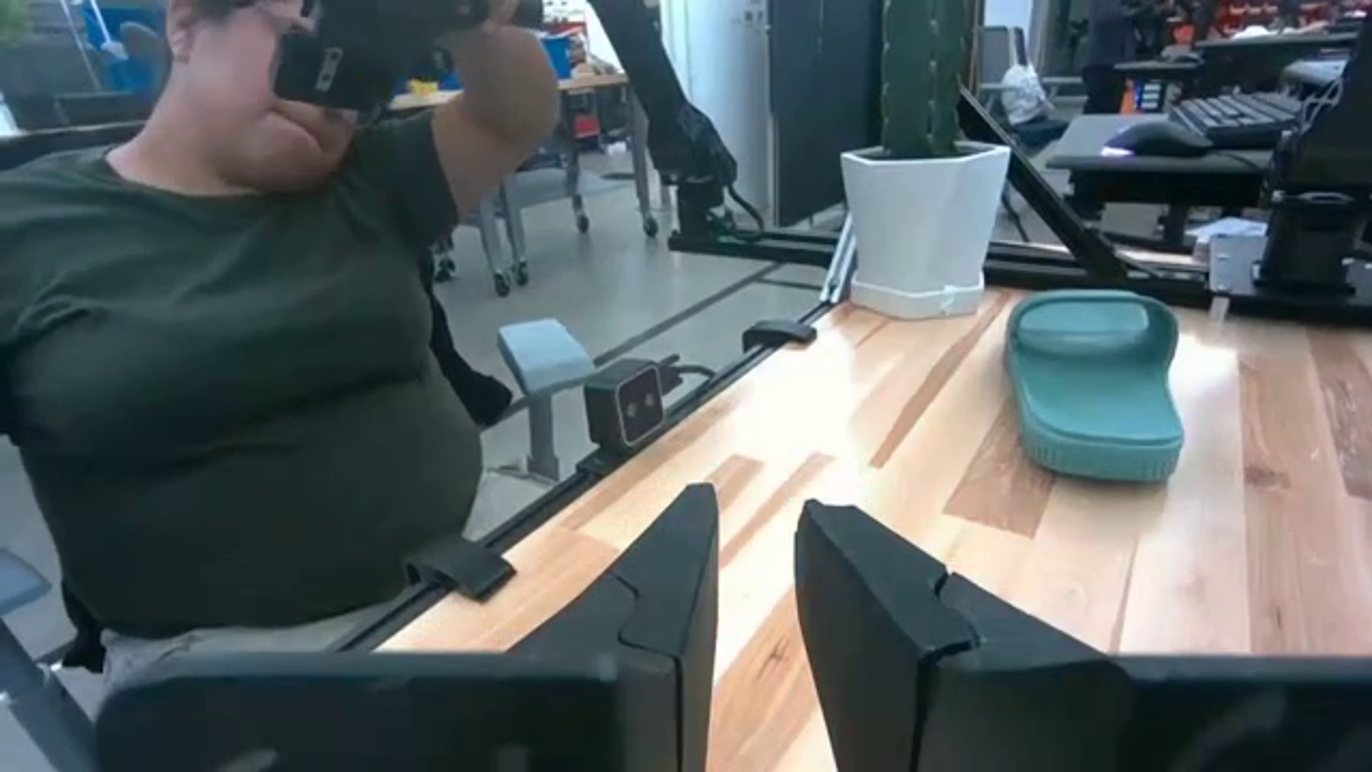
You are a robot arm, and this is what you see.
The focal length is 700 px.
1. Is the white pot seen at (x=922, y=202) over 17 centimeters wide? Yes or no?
no
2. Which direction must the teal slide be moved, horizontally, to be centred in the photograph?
left
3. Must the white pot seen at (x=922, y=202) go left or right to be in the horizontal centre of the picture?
left
